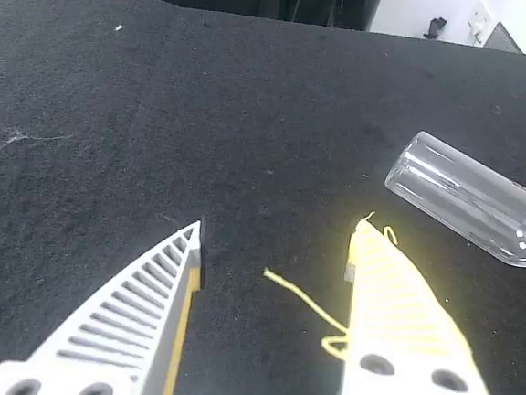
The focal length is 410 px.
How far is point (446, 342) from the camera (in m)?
0.083
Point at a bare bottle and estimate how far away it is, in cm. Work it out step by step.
Pixel: (468, 195)
Edge pixels: (462, 235), (498, 173)
Size in the image = sqrt((498 - 462)^2 + (235 - 173)^2) = 72 px
Real size: about 4.2 cm
Depth = focal length * real size / size in the image = 410 * 4.2 / 72 = 23.9 cm
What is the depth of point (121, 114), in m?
0.293
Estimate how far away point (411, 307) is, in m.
0.094
